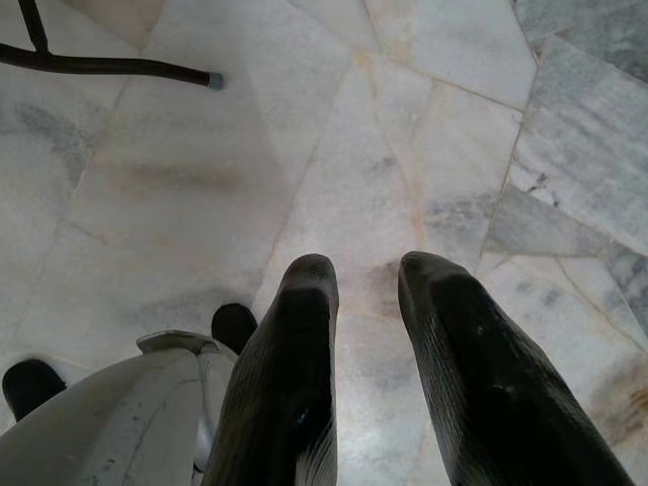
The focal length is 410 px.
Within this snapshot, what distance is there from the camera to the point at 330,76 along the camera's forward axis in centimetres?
70.3

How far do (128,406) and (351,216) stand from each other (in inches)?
21.14

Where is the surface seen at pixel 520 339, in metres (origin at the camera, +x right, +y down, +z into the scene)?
(0.030, 0.016, 0.064)

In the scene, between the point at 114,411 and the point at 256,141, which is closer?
the point at 114,411

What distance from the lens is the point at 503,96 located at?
0.728m

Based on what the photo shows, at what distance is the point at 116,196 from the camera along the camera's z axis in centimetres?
65.1

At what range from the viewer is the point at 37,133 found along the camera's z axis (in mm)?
652

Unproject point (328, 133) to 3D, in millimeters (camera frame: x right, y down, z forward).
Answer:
(5, -179, 690)

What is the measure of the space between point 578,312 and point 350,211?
16.79 inches

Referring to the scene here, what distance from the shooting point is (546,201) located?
712 mm

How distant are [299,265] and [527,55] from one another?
0.828 meters

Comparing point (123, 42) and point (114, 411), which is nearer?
point (114, 411)

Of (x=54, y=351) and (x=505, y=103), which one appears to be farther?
(x=505, y=103)

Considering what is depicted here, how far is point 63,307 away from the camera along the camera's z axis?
2.055 feet

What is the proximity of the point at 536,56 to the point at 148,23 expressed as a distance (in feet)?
2.260

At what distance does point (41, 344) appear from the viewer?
0.618 meters

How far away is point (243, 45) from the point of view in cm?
69.7
